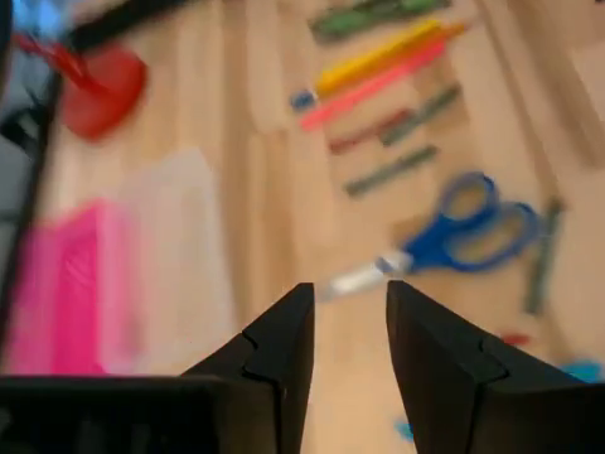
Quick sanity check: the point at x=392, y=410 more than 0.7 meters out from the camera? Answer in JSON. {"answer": false}
